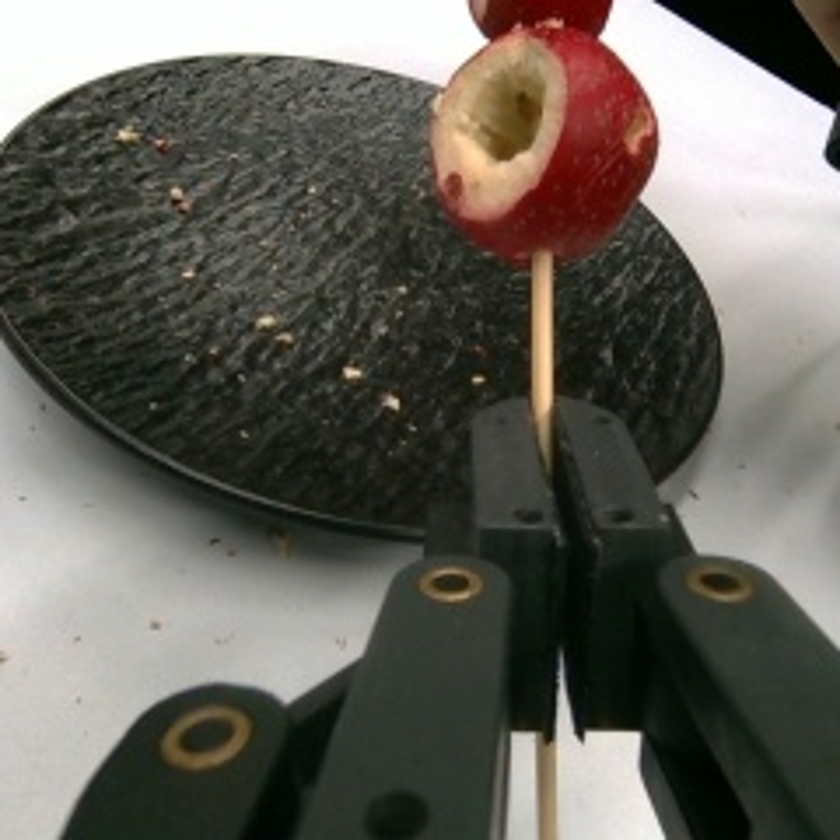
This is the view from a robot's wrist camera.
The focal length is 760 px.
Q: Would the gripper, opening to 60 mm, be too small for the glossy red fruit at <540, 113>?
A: No
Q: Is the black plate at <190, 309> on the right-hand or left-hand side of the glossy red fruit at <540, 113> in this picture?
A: left
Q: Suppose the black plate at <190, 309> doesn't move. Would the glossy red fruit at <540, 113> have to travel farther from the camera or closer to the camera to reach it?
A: farther
